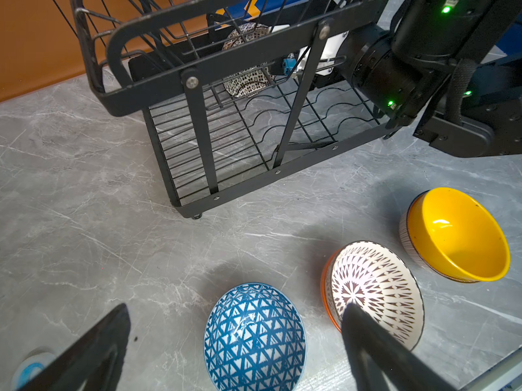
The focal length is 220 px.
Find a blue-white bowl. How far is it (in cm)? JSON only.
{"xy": [254, 338], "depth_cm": 28.7}
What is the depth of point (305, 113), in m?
0.410
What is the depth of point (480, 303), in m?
0.306
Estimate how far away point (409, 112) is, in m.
0.239
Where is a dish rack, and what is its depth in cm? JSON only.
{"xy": [237, 189], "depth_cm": 31.2}
